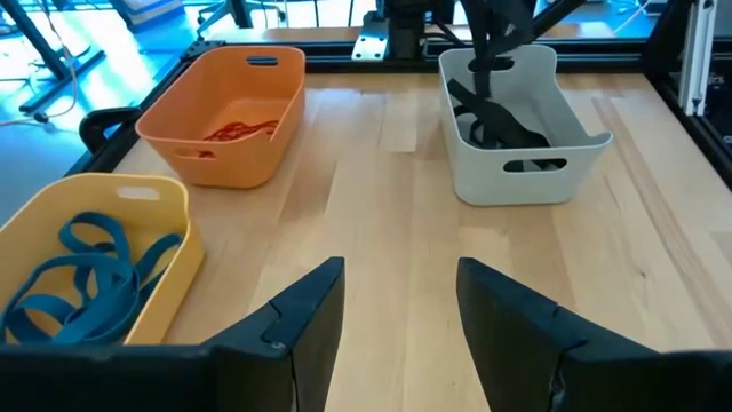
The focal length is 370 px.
Work out which of the surface at [405, 375] and the surface at [45, 57] is closer to the camera.

the surface at [405, 375]

Estimate how far from the lens the surface at [166, 23] is.

approximately 302.5 cm

What depth would a depth sensor at the camera report for the surface at [327, 232]?

approximately 37.8 cm

How do the surface at [86, 25] and the surface at [308, 294] compare, which is closer to the camera?

the surface at [308, 294]

Work out how far the surface at [349, 394] is from the camera's viewpoint.

approximately 27.5 cm

What distance is there between the surface at [349, 394] and the surface at [327, 232]?

approximately 15.6 cm

